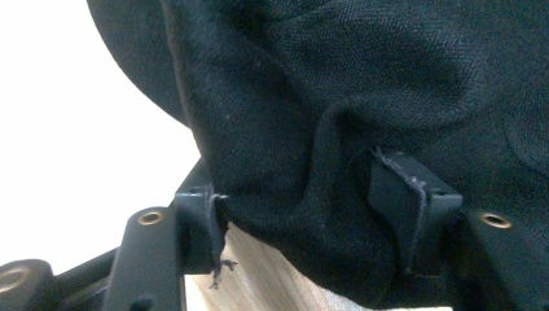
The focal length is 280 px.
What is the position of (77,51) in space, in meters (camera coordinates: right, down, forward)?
(-0.094, -0.050, 0.134)

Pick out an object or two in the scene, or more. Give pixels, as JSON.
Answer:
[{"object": "black cloth", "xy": [363, 117]}]

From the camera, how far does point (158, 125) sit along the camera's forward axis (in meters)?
0.134

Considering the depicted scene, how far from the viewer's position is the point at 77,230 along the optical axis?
10.0cm

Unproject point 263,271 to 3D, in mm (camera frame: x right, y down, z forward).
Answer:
(-5, 53, 128)

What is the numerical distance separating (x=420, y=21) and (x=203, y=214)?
0.270ft

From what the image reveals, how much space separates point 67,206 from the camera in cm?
12.1

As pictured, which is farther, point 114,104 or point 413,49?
point 114,104

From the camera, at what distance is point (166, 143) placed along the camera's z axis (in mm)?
133

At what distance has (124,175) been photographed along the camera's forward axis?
12.8 cm

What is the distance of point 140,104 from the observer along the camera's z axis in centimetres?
13.5

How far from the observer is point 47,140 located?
0.124 m

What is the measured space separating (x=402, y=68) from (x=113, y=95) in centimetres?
12.5

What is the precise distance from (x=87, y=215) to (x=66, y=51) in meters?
0.081

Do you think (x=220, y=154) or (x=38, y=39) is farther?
(x=38, y=39)

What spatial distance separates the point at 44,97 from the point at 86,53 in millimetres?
28

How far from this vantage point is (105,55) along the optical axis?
13.6cm
